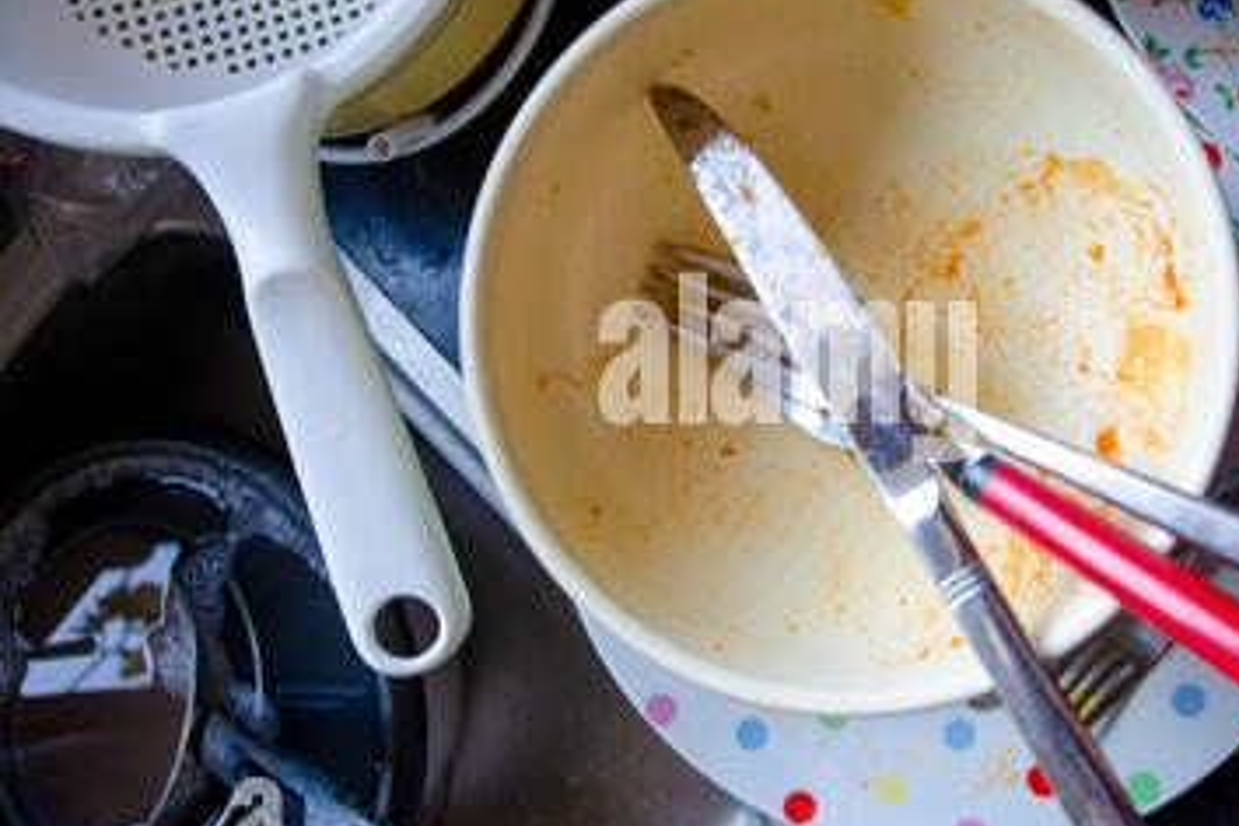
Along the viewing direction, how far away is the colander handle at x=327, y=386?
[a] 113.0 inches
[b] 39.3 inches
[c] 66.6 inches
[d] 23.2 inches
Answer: [d]
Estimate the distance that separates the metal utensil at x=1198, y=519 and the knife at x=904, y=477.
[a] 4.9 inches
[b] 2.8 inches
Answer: [b]
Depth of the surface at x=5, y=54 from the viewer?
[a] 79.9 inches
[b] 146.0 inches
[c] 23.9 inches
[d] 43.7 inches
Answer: [c]
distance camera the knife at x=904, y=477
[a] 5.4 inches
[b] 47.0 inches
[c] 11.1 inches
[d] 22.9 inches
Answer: [d]
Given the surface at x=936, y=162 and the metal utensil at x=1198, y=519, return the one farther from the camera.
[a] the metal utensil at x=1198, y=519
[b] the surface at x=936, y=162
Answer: [b]
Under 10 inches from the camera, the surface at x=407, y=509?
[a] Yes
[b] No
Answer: [b]
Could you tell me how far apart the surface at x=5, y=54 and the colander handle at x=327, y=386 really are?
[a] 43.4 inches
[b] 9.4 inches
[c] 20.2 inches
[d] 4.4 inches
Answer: [d]
